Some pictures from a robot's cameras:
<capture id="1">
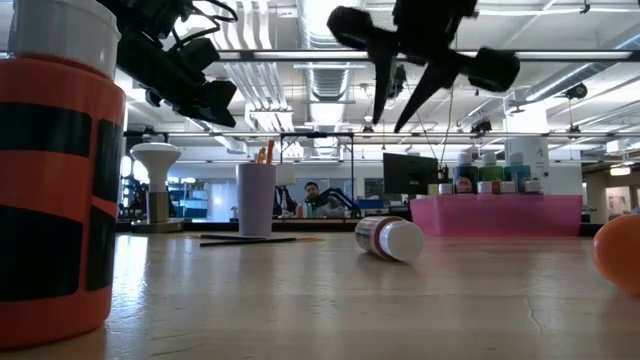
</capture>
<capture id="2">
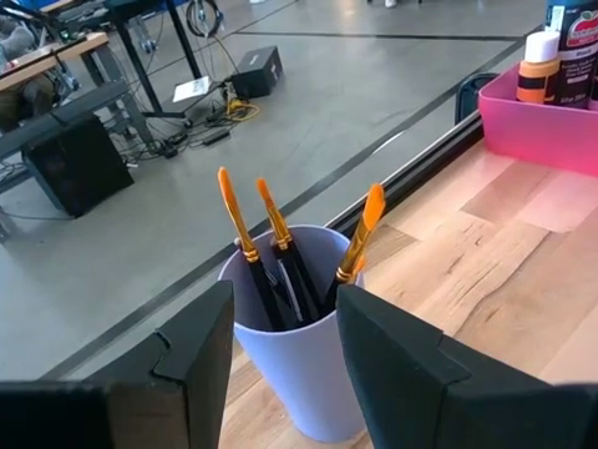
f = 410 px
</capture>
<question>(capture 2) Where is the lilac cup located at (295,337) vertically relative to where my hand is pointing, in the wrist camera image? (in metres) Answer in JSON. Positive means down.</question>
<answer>{"down_m": 0.055}</answer>
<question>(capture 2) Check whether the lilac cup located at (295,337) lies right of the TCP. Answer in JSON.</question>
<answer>{"estimate": true}</answer>
